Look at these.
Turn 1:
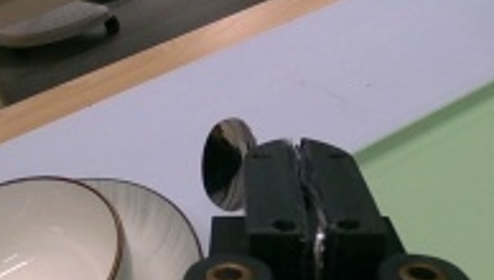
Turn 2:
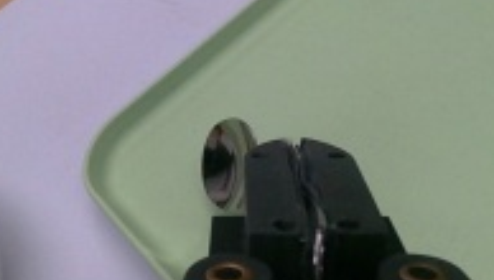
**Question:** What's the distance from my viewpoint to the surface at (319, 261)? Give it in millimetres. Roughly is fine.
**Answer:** 82 mm.

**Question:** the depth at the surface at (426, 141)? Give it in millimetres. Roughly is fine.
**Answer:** 224 mm.

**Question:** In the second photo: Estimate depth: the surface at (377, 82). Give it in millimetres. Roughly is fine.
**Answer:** 251 mm.

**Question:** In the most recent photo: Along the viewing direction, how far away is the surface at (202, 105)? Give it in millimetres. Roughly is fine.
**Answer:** 277 mm.

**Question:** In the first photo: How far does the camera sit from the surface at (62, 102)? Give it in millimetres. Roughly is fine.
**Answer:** 512 mm.

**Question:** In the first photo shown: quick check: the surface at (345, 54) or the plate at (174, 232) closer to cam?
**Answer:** The plate at (174, 232).

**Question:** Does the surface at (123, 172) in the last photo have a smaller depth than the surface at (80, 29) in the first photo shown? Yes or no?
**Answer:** Yes.

